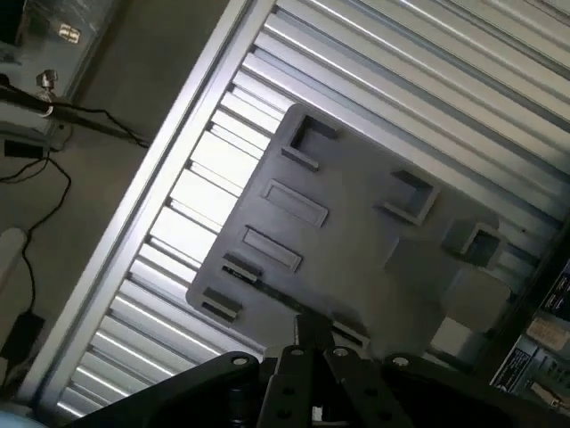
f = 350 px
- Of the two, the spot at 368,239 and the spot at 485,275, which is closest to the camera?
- Going with the spot at 485,275.
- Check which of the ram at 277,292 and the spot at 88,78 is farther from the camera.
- I'd go with the spot at 88,78.
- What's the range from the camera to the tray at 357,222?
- It's 31.3 centimeters away.
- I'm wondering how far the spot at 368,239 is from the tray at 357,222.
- It's about 1.8 centimeters.
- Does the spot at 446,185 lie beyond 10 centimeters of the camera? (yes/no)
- yes
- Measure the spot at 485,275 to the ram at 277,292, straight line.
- I get 17.5 centimeters.
